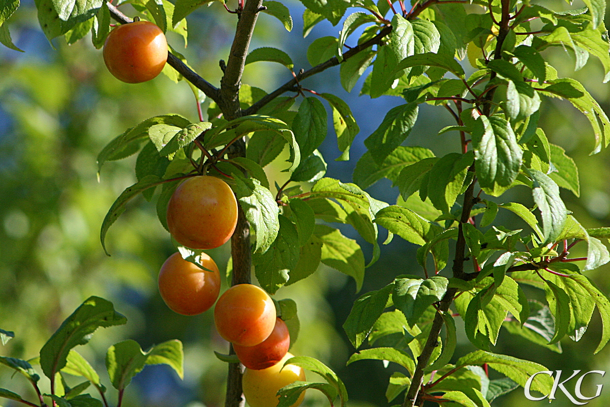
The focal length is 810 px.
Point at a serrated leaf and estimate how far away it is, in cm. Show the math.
Location: (512, 369)
Edge pixels: (460, 357), (552, 382)
Span in pixels = √((552 − 460)² + (382 − 357)²) = 95 px
True span ≈ 5.2 cm
Depth = focal length × true span / span in pixels = 810 × 5.2 / 95 = 44.3 cm
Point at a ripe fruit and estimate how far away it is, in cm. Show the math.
Location: (202, 213)
Edge pixels: (189, 247), (215, 177)
Span in pixels = √((215 − 189)² + (247 − 177)²) = 75 px
True span ≈ 3.8 cm
Depth = focal length × true span / span in pixels = 810 × 3.8 / 75 = 41.0 cm
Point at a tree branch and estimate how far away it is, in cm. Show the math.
Location: (315, 70)
Edge pixels: (243, 112), (391, 29)
Span in pixels = √((391 − 243)² + (112 − 29)²) = 170 px
True span ≈ 10.0 cm
Depth = focal length × true span / span in pixels = 810 × 10.0 / 170 = 47.6 cm
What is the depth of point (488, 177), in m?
0.376
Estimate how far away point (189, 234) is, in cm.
42.4
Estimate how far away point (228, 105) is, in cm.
47.0
